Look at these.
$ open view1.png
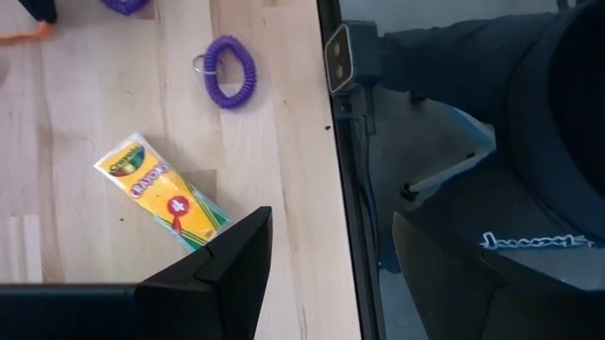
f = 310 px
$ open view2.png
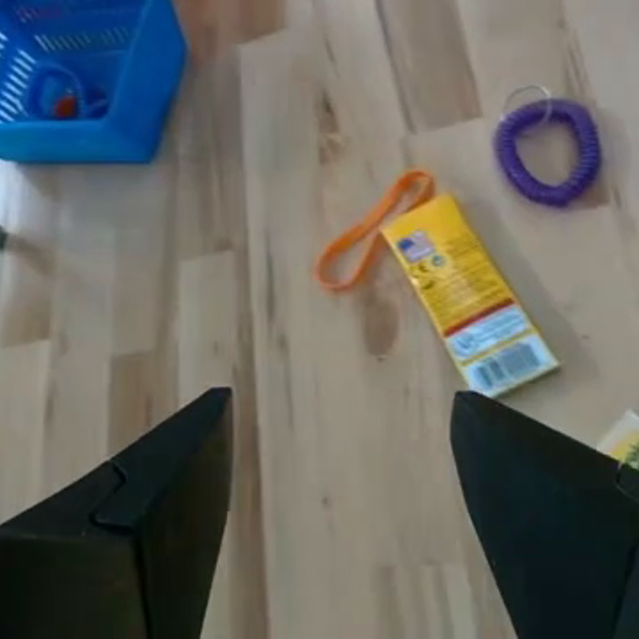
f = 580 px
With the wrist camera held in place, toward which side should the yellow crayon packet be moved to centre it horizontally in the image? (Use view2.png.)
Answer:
left
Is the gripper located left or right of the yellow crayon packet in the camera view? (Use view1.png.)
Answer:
right
